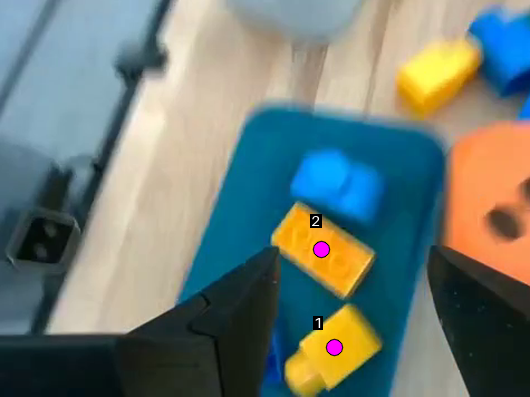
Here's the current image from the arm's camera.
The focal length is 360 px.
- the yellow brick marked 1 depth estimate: 20.1cm
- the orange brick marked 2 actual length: 6.5cm
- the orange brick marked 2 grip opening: 3.6cm
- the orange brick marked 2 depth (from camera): 23.5cm
